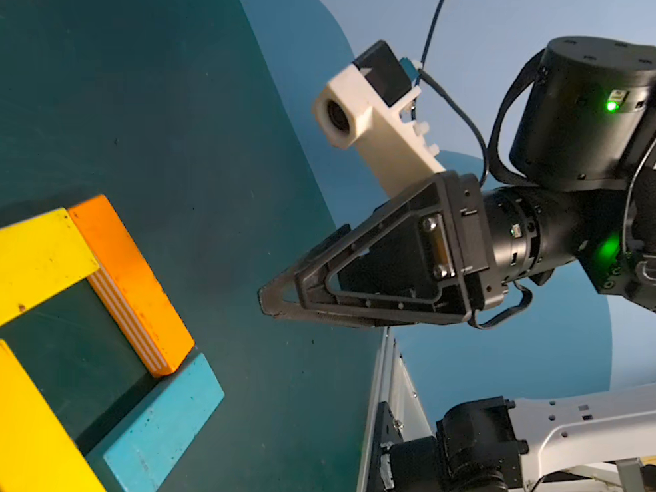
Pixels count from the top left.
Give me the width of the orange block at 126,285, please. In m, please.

To grasp the orange block at 126,285, the gripper must open about 0.027 m.

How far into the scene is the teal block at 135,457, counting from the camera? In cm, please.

Looking through the camera, the teal block at 135,457 is about 18.8 cm away.

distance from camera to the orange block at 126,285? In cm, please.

In this image, the depth of the orange block at 126,285 is roughly 21.1 cm.

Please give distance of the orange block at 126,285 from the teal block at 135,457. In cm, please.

The real-world distance between the orange block at 126,285 and the teal block at 135,457 is approximately 7.3 cm.

